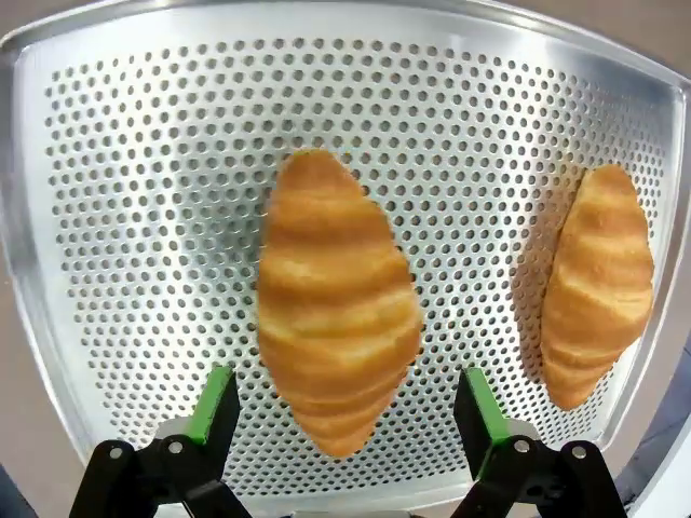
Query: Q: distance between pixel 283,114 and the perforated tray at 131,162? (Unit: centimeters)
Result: ~6.9 cm
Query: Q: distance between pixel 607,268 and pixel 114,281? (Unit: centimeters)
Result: ~23.4 cm
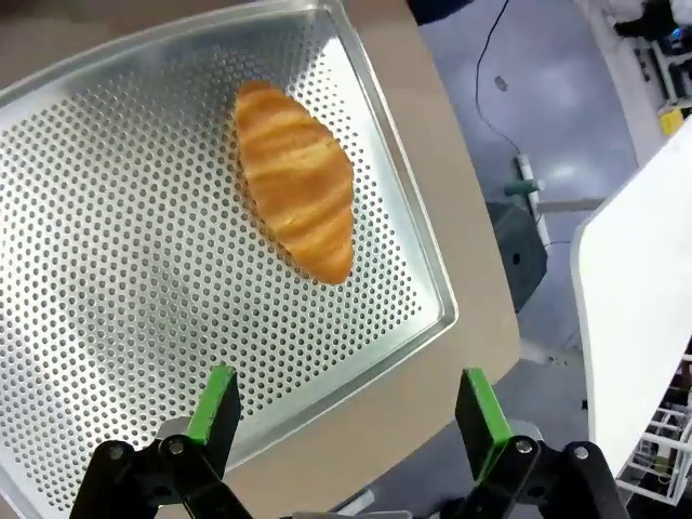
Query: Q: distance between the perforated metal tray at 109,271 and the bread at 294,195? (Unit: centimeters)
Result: ~12.9 cm
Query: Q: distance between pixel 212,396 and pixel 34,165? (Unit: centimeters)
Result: ~20.7 cm
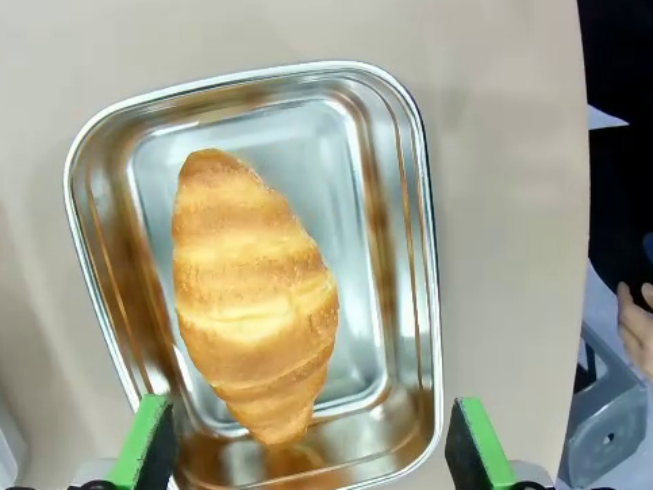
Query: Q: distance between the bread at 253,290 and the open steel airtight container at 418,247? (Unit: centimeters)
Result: ~6.6 cm
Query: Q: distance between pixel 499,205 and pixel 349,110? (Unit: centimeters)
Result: ~9.7 cm
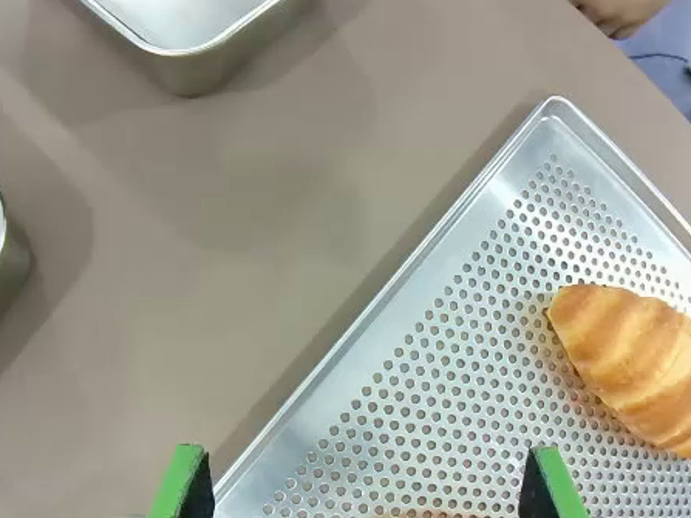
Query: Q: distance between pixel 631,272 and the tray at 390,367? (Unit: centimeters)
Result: ~15.6 cm
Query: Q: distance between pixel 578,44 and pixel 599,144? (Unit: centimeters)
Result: ~7.6 cm
